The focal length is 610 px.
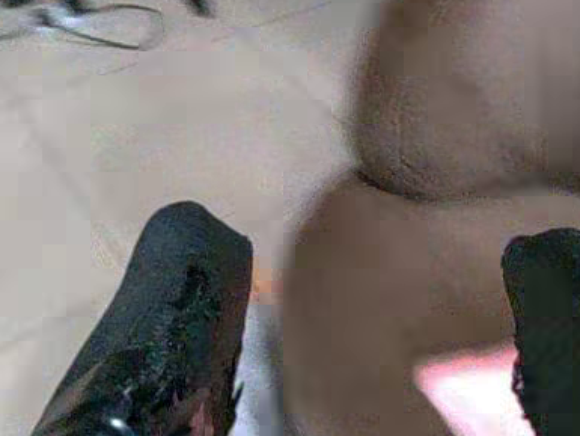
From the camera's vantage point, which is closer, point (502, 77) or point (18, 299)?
point (502, 77)

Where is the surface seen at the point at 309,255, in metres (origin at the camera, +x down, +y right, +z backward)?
(0.038, 0.021, -0.620)

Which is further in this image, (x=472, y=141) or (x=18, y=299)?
(x=18, y=299)

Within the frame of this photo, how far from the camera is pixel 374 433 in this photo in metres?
0.490

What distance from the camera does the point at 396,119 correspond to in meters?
0.589

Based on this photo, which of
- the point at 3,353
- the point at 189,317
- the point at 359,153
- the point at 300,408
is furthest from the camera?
the point at 3,353

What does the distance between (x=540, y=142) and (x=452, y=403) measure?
0.372 m

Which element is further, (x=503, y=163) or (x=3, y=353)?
(x=3, y=353)

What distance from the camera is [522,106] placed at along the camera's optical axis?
602 millimetres

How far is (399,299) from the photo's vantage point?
1.847 ft

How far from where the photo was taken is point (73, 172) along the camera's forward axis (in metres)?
1.167

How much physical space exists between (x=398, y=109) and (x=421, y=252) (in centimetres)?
14.3

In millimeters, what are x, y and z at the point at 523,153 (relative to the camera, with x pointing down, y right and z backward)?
(-71, 256, -647)

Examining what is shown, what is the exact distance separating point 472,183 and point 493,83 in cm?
12.3

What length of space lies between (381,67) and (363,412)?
0.313 metres

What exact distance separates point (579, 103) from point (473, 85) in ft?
0.431

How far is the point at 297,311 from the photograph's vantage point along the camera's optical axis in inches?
22.92

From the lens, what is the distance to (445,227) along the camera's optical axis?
0.629 metres

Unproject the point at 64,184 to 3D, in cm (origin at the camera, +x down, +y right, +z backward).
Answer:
(-6.2, -41.2, -114.6)

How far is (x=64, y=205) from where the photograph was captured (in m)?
1.114

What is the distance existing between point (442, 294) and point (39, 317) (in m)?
0.671

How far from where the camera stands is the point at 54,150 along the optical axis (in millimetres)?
1206

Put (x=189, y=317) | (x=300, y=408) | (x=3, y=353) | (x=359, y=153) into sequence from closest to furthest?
1. (x=189, y=317)
2. (x=300, y=408)
3. (x=359, y=153)
4. (x=3, y=353)
